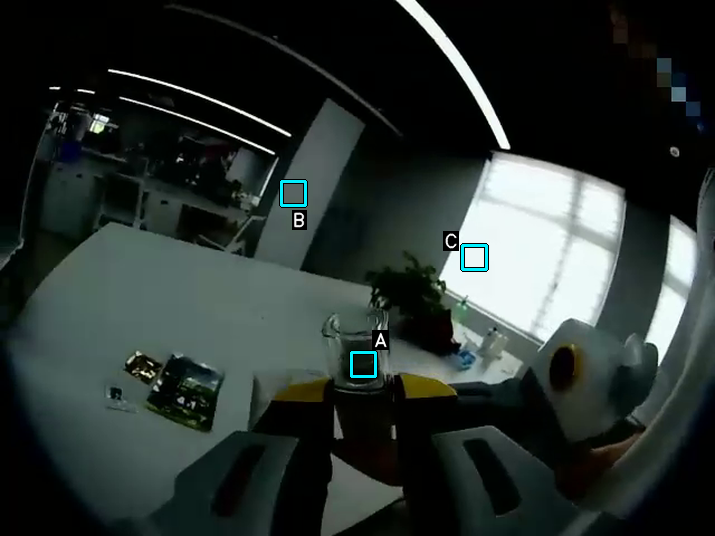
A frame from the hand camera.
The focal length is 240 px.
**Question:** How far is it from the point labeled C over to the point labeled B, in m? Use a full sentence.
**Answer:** Going straight from the point labeled C to the point labeled B covers 2.27 m.

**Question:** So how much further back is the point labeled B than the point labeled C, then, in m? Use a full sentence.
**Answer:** The point labeled B is farther from the camera than the point labeled C by 0.43 m.

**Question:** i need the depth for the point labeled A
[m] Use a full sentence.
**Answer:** From the viewpoint of this photo, the point labeled A is 0.10 m away.

